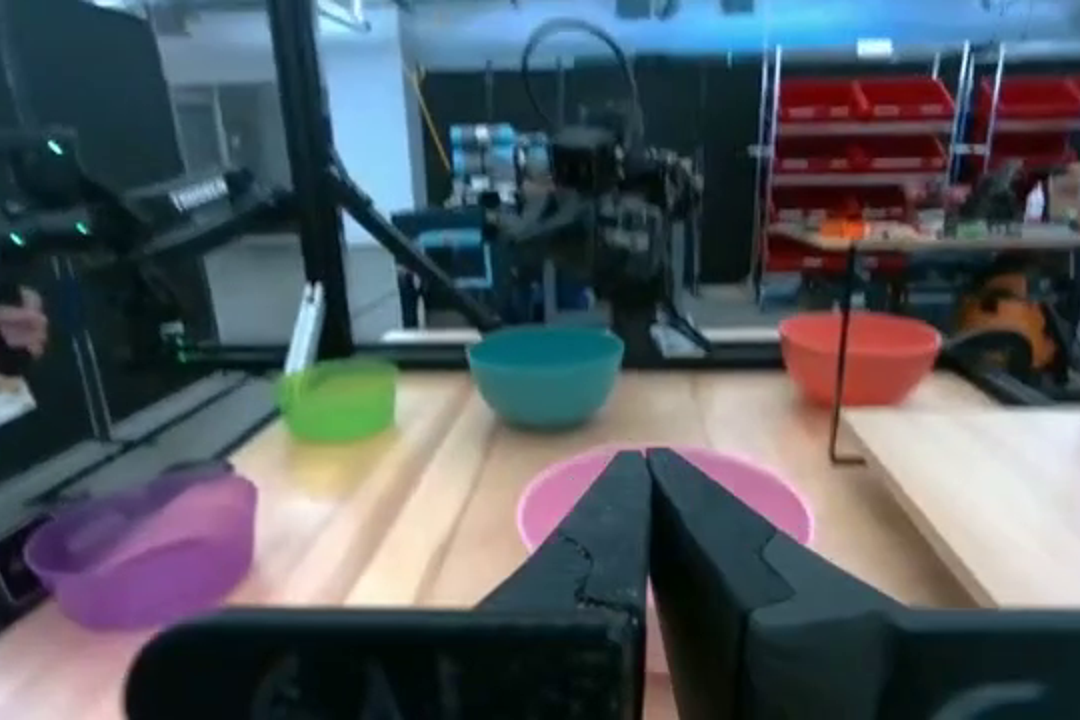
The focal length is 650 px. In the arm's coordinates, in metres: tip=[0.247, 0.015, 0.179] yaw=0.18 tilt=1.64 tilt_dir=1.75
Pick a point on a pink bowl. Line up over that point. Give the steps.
Pink bowl: pixel (555, 491)
Going straight down, the gripper lands: below the picture
Gap right in the picture ≈ -0.027 m
Gap up in the picture ≈ 0.234 m
Picture right, in the arm's axes = (cos(yaw), sin(yaw)) = (cos(0.18), sin(0.18)) = (0.984, 0.179)
Picture up, in the arm's axes = (-sin(yaw), cos(yaw)) = (-0.179, 0.984)
Move = gap right * picture right + gap up * picture up = -0.027 * (0.984, 0.179) + 0.234 * (-0.179, 0.984) = (-0.068, 0.225) m
Goal = tip + move = (0.247, 0.015) + (-0.068, 0.225) = (0.179, 0.240) m
Distance to move = sqrt((-0.068)^2 + 0.225^2) = 0.235 m
Lined up before moving (within 0.02 m)? 0.235 >= 0.02, so no
